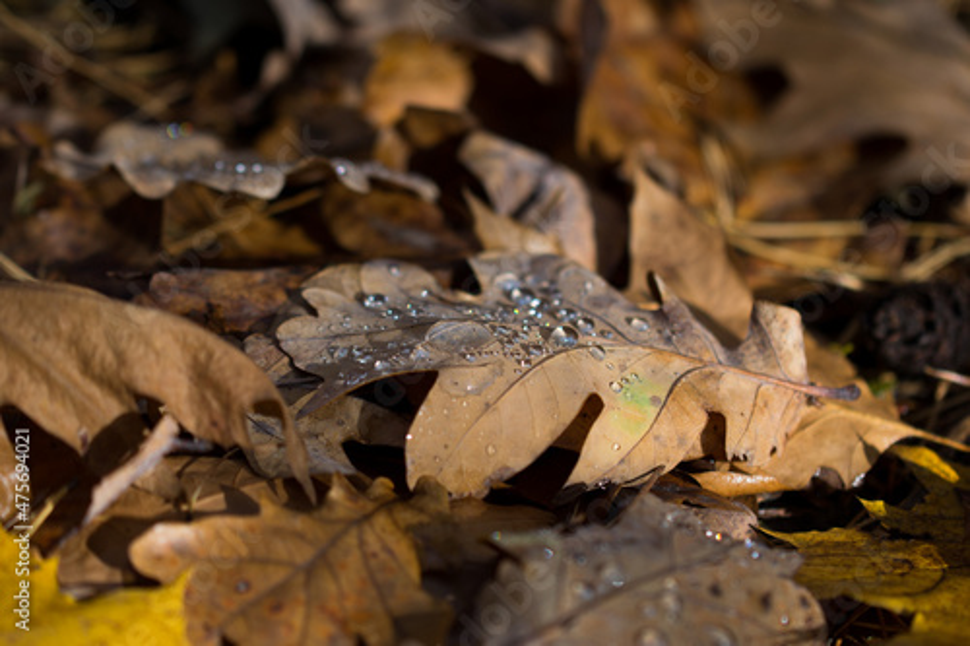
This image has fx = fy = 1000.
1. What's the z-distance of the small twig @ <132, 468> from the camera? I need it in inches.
7.0 inches.
